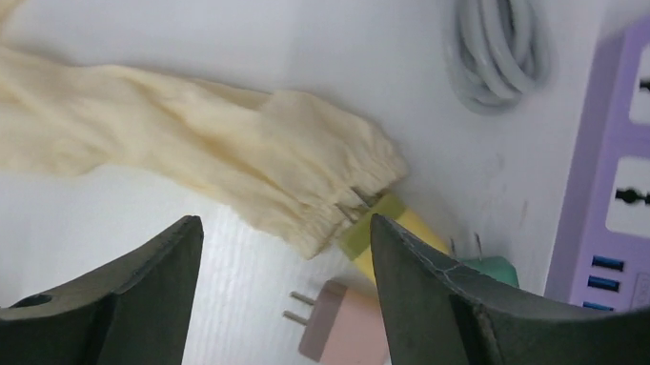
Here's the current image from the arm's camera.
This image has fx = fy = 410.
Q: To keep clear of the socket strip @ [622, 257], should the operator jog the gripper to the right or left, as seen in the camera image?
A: Left
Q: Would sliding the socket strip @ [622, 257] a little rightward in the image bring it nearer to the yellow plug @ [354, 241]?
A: No
